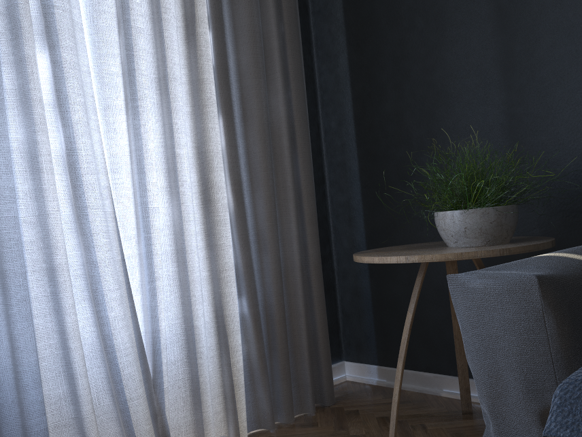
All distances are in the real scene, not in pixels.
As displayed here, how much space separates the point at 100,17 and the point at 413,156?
126 cm

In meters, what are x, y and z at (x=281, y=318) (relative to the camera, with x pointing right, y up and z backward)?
(-0.04, -0.36, -2.19)

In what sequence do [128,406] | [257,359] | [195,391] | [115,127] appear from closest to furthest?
[128,406], [115,127], [195,391], [257,359]

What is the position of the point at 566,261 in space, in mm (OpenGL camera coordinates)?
(593, -93, -1318)

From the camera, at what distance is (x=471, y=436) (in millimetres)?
1915

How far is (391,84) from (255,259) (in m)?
0.90

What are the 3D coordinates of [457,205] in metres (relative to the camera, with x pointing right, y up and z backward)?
(0.47, 0.04, -1.70)

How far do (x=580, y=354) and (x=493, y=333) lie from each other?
0.52ft

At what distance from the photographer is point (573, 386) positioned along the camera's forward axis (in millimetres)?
1081

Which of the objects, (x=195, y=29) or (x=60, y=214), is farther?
(x=195, y=29)

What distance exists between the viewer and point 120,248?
1788 millimetres

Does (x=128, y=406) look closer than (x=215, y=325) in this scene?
Yes

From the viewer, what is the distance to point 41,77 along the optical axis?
1675 mm

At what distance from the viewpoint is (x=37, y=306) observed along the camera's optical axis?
5.23 feet

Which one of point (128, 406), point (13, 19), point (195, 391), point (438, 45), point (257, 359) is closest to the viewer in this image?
point (13, 19)

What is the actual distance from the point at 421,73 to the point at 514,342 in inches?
55.5

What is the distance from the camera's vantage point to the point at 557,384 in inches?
45.4

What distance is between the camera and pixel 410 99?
2.38m

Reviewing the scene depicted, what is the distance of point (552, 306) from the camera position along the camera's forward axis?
3.80 ft

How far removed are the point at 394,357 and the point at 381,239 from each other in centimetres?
49

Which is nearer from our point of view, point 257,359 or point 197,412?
point 197,412

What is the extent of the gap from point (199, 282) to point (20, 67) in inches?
32.6

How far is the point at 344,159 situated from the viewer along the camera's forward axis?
2.65m
